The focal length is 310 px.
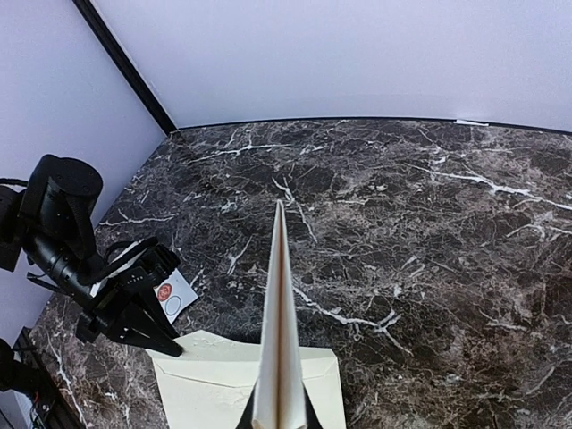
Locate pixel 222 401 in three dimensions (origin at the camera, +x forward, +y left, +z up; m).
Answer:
(0.284, 0.059, -0.200)

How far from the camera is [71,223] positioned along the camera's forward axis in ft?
0.77

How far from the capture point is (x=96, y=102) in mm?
689

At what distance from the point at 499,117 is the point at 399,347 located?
17.13 inches

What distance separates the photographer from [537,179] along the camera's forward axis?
327 mm

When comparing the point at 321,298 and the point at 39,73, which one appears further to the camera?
the point at 39,73

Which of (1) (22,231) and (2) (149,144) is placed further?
(2) (149,144)

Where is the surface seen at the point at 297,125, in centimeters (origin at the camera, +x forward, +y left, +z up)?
(61.6, -4.1, 18.6)

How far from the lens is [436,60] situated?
0.41 m

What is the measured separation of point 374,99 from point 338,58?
105 millimetres

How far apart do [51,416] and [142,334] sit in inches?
15.36

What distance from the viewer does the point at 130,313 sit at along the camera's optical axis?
25.6 cm

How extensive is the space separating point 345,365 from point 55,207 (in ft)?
1.07

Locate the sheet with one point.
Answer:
(279, 304)

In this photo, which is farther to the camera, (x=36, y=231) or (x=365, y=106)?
(x=365, y=106)

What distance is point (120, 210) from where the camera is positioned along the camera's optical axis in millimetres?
692

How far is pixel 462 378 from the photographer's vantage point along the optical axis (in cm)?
23.8

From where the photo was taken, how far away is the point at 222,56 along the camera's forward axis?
0.60 m
